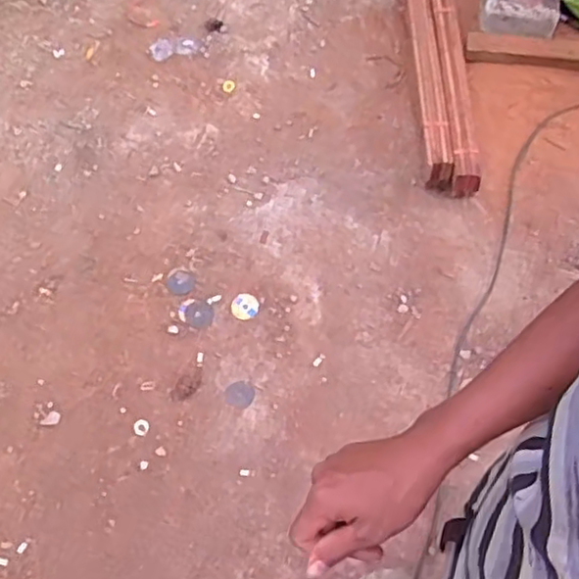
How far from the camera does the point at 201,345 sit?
160.7cm

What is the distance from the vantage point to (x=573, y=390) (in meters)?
0.320

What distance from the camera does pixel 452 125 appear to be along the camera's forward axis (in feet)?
5.603

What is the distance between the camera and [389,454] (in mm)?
505

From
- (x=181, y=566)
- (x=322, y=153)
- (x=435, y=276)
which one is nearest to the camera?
(x=181, y=566)

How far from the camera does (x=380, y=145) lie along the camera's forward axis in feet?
6.042

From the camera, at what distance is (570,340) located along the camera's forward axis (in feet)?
1.576

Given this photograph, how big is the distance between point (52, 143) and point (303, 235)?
736 mm

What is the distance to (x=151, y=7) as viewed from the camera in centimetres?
212.6

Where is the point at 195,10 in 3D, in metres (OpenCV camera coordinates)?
(-0.288, -0.863, 2.121)

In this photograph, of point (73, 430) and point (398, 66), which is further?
point (398, 66)

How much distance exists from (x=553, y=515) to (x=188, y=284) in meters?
1.417

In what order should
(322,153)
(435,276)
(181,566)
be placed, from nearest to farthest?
(181,566)
(435,276)
(322,153)

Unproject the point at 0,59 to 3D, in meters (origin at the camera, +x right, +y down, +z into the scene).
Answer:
(-0.843, -0.671, 2.030)

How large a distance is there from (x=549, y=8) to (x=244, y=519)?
5.351ft

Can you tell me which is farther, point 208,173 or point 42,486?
point 208,173

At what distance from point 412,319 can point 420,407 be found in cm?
22.1

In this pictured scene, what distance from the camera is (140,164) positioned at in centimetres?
183.9

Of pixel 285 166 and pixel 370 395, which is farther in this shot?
pixel 285 166

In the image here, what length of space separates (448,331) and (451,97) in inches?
24.59

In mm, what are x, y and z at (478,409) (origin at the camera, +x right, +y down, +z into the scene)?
(144, 91, 493)

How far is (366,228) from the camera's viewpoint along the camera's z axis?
1736mm

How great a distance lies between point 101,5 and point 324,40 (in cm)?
69.9
